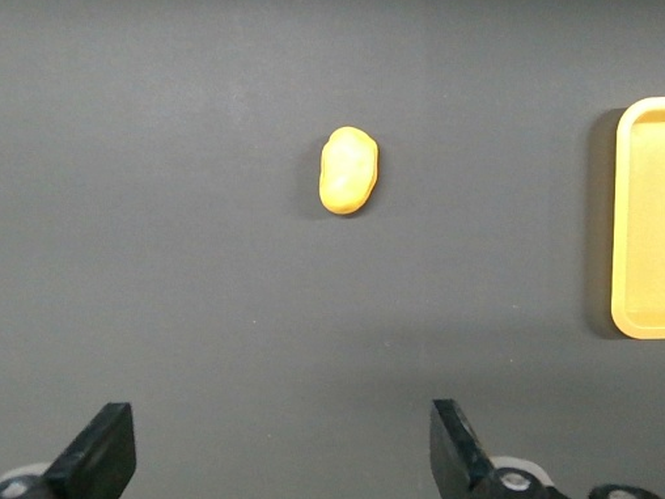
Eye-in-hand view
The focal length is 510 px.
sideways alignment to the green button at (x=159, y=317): Not in this picture
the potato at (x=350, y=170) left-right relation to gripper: Right
